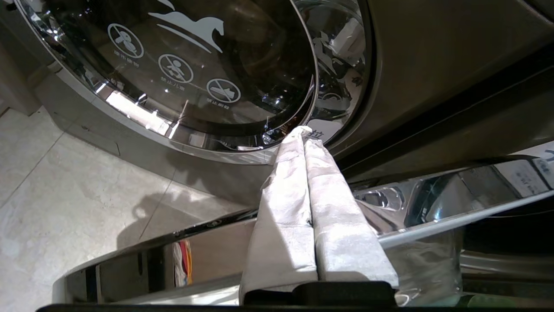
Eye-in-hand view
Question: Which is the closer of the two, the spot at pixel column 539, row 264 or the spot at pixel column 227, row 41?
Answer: the spot at pixel column 227, row 41

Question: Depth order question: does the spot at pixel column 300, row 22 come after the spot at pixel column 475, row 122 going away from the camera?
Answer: no

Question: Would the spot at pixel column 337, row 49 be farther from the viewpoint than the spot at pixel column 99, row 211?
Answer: no

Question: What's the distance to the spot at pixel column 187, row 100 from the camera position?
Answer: about 508 mm

